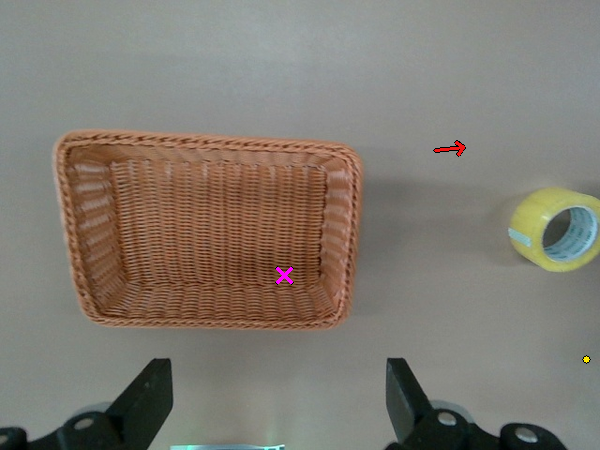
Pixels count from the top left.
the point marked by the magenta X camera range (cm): 50.4
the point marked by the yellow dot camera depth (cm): 58.5
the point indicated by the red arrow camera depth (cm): 46.9
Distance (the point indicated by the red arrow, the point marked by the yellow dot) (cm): 42.2
